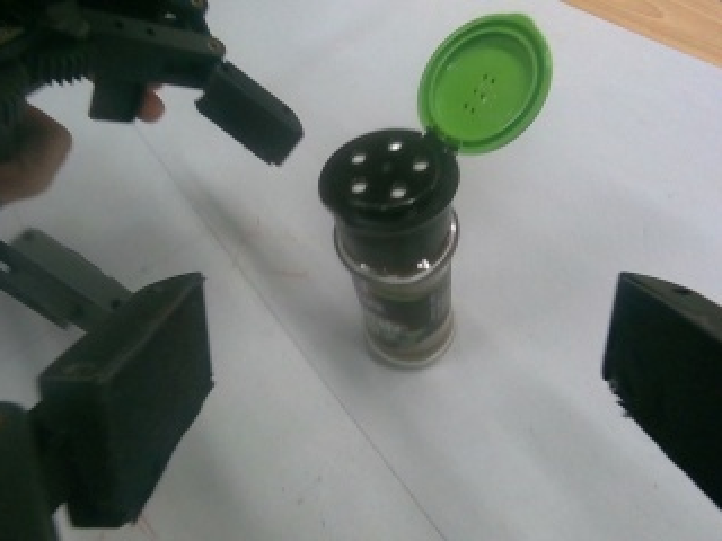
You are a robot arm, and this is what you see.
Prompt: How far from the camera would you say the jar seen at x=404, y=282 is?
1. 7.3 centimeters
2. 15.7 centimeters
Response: 2. 15.7 centimeters

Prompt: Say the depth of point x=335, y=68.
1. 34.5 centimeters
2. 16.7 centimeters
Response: 1. 34.5 centimeters

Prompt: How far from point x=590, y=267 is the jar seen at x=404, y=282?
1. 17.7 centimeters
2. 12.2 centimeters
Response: 2. 12.2 centimeters

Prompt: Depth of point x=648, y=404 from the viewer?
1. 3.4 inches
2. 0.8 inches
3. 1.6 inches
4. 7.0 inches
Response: 1. 3.4 inches

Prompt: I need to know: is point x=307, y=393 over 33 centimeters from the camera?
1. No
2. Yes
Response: 1. No

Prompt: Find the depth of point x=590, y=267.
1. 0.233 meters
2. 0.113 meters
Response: 1. 0.233 meters

